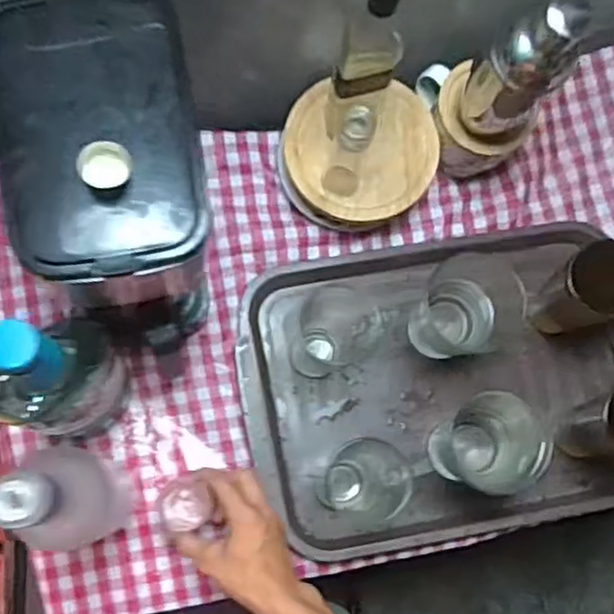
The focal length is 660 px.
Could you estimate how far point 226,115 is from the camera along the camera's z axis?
2.422ft

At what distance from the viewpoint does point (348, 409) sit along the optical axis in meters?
0.677

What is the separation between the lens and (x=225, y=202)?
710 mm

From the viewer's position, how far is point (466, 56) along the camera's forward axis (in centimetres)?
71.9

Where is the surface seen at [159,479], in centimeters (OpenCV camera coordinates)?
(-14.9, 17.4, 62.5)

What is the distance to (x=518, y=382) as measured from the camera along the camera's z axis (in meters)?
0.704

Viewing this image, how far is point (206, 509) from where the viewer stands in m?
0.583

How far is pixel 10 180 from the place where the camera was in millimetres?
430

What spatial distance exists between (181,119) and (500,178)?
406 mm

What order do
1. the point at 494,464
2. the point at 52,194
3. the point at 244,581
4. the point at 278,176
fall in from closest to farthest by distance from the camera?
the point at 52,194 < the point at 244,581 < the point at 494,464 < the point at 278,176

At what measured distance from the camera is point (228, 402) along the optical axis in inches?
25.63

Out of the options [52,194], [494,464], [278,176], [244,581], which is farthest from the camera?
[278,176]

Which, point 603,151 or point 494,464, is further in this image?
point 603,151

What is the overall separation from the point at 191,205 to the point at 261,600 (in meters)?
0.309

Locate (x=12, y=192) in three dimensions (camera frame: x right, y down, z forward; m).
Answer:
(-0.193, -0.070, 0.430)

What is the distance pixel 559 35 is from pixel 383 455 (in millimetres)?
376

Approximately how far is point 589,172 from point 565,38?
24.0cm

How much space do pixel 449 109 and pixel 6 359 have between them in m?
0.499

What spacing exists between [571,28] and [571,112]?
8.84 inches

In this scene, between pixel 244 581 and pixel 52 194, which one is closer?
pixel 52 194

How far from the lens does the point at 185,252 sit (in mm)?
449

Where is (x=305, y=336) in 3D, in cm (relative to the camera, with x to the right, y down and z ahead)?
(-0.5, 3.6, 68.1)

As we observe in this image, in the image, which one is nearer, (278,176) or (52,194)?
(52,194)
